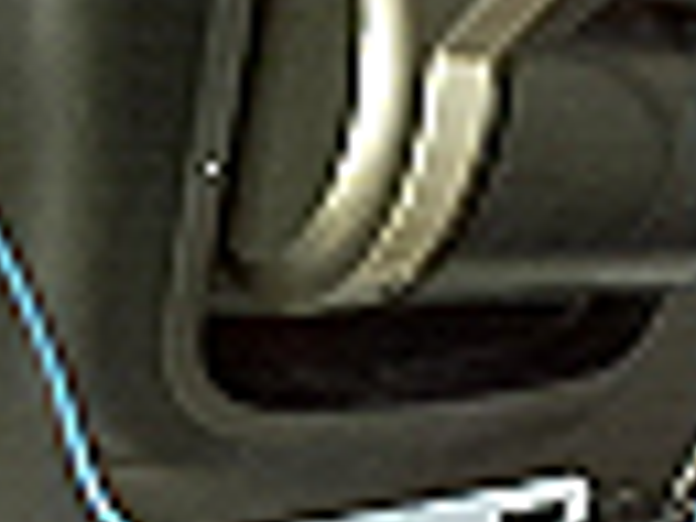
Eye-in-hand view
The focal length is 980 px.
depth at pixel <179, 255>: 10 inches
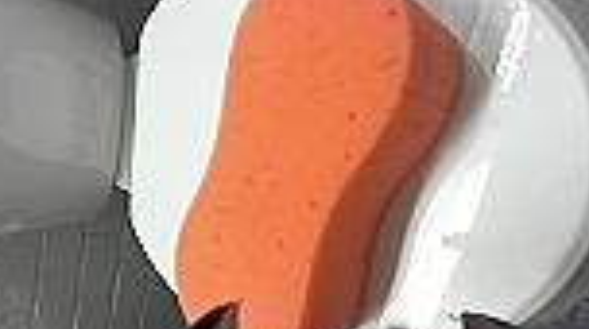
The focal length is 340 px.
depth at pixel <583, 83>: 6 inches
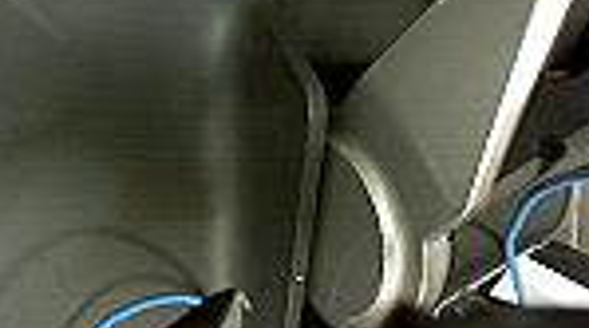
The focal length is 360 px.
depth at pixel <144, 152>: 6 inches
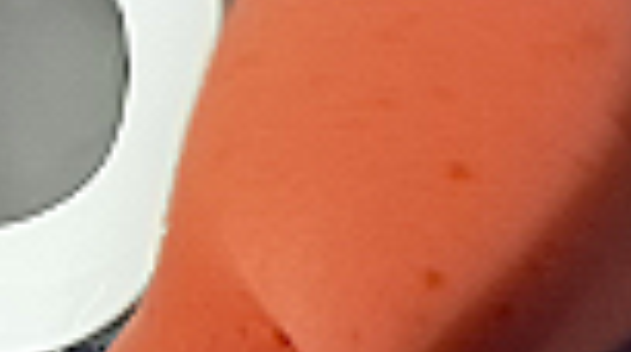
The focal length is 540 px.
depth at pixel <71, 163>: 20 inches
